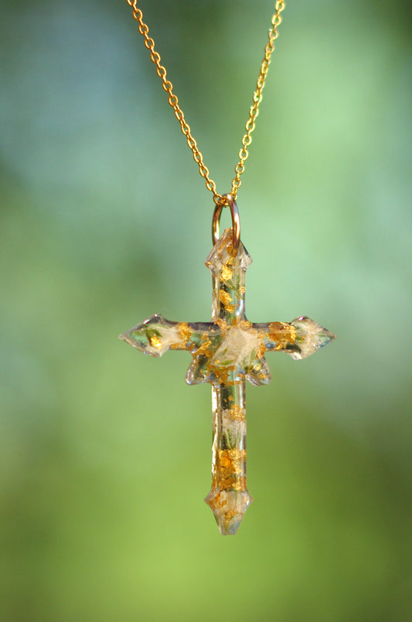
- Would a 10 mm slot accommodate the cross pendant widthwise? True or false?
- False
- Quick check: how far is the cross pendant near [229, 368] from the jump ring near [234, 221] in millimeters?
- Around 20 mm
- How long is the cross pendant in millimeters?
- Around 42 mm
